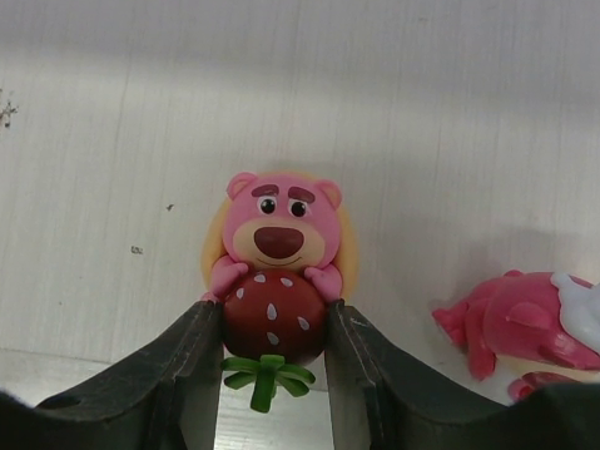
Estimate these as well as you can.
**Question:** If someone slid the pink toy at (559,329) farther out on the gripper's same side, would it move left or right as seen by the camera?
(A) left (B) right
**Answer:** B

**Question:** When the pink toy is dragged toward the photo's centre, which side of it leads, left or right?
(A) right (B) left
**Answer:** B

